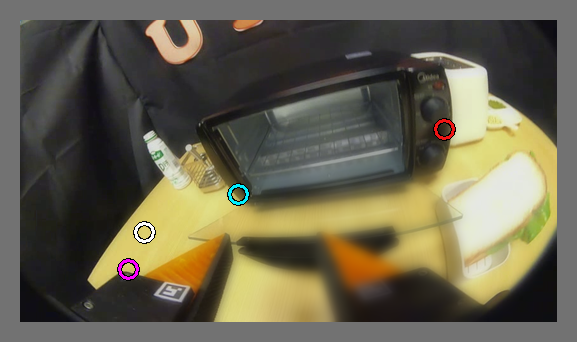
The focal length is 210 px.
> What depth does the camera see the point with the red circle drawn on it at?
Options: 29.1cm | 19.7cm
19.7cm
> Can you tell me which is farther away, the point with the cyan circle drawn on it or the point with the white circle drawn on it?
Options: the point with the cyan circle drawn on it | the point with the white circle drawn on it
the point with the white circle drawn on it
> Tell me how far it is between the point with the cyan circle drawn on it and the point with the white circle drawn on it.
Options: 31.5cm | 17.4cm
31.5cm
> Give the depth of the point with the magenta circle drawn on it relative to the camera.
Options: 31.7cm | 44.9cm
31.7cm
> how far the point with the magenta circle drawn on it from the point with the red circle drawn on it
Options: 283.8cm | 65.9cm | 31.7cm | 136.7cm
65.9cm
